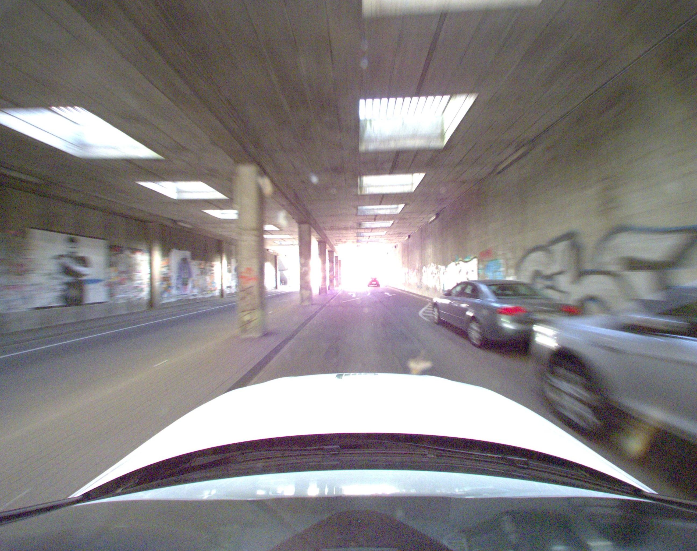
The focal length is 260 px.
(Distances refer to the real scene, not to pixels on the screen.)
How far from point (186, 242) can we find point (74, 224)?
6.56 meters

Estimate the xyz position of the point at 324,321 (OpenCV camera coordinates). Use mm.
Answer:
(-966, 1567, 8743)

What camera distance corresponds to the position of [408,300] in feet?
52.5

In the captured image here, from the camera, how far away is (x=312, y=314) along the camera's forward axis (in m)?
9.94

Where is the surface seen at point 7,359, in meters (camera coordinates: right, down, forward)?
(-7.30, 1.78, 5.51)

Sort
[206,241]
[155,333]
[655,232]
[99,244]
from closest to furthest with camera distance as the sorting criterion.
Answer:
[655,232] < [155,333] < [99,244] < [206,241]

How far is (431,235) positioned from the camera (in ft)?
53.5

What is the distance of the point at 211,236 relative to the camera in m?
19.0

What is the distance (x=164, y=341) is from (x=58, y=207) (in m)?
7.71

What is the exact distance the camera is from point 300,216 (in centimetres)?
1166

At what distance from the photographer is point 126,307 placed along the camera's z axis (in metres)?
12.2

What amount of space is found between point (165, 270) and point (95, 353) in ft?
34.1

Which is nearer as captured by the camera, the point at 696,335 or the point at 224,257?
the point at 696,335

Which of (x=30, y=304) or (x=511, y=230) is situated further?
(x=30, y=304)

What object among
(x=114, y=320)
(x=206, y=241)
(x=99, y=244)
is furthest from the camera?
(x=206, y=241)

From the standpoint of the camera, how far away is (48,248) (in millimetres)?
9143

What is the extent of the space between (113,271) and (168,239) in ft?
12.7

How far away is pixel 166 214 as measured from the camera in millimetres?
13711

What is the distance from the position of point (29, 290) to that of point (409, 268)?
70.5ft

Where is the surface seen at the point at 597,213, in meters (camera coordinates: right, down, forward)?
(4.83, -1.18, 5.16)

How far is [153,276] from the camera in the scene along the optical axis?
44.4 ft

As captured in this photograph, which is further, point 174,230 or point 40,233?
point 174,230

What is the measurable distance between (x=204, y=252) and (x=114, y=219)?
685cm
